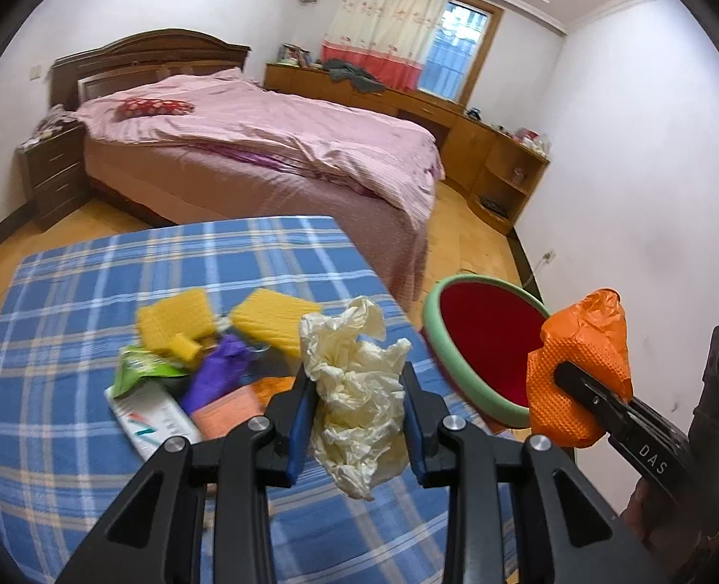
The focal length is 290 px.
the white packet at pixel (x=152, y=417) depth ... 16.2 cm
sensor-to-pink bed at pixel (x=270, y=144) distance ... 83.5 cm
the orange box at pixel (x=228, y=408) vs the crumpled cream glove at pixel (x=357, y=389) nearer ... The crumpled cream glove
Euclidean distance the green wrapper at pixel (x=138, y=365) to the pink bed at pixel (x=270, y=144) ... 87.0 cm
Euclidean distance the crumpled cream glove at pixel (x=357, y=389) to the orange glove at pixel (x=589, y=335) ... 16.6 cm
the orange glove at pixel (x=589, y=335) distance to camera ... 14.9 cm
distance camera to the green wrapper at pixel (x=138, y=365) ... 16.6 cm
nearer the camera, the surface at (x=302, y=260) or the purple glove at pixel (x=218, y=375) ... The purple glove at pixel (x=218, y=375)
